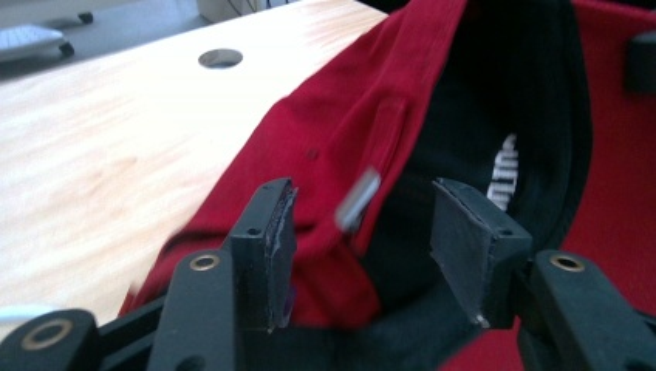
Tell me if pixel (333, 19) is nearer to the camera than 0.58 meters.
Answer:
yes
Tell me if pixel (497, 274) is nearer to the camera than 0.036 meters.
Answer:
no
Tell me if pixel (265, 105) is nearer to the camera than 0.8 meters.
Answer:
yes
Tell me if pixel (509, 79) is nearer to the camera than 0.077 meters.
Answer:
no
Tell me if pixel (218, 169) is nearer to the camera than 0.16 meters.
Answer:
no
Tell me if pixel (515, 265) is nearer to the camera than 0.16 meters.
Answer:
yes
